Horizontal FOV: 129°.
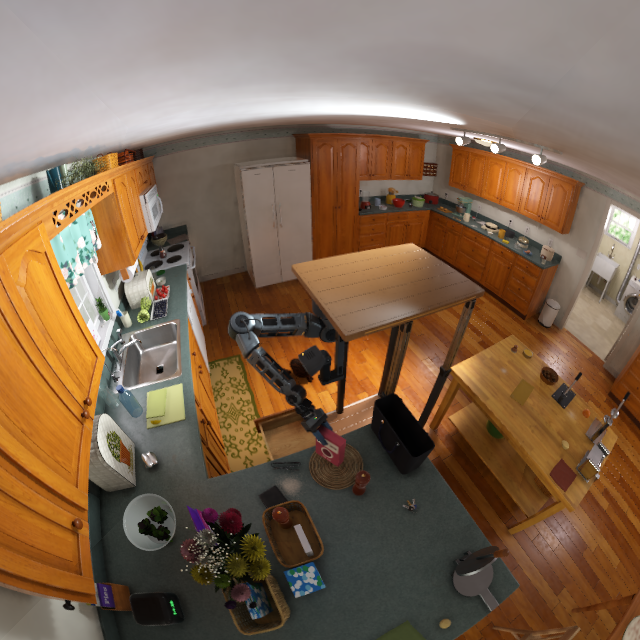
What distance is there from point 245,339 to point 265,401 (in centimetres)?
162.1

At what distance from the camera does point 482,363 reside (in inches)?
72.07

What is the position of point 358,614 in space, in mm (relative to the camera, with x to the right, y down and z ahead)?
(140, 1073, 627)

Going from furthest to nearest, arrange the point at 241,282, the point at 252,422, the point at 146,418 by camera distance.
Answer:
the point at 241,282
the point at 252,422
the point at 146,418

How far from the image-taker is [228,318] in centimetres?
355.4

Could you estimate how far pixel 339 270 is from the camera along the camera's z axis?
131.4cm

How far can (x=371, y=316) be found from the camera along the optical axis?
1.030 metres

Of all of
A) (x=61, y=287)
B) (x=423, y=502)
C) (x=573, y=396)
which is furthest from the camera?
(x=573, y=396)

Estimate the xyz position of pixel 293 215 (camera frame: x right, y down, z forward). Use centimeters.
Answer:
(-35.7, -140.6, 363.8)

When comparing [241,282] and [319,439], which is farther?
[241,282]

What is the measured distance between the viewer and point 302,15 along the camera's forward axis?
0.551 ft

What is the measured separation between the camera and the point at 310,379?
2.711m

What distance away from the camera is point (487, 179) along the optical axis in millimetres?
3515

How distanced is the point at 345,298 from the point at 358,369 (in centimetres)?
184.2

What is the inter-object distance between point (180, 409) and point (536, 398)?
2282 millimetres

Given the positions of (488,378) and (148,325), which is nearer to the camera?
(488,378)

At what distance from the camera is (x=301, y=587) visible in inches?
25.68

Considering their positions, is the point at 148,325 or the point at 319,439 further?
the point at 148,325

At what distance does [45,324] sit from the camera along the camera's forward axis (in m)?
0.615

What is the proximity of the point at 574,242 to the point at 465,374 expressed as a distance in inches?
120.53

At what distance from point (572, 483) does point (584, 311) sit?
14.440 feet

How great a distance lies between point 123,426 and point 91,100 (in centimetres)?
156.7

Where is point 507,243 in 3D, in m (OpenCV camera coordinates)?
(2.678, -1.093, 3.346)
